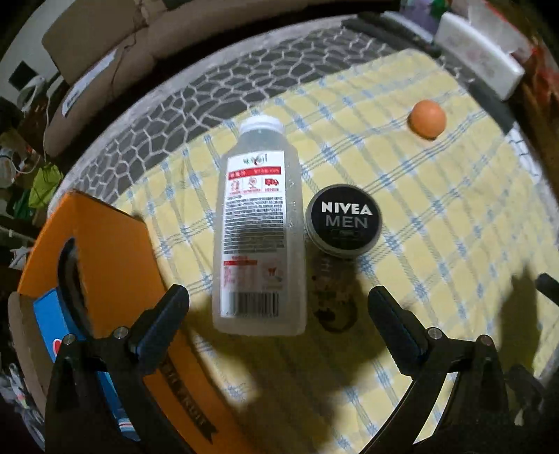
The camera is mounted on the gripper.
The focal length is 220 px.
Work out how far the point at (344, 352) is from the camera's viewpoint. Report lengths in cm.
13.7
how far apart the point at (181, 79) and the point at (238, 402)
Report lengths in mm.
421
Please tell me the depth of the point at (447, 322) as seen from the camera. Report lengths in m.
0.124
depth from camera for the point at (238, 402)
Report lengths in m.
0.133
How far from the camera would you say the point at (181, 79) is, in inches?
10.3
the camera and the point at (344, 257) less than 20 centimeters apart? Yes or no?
Yes
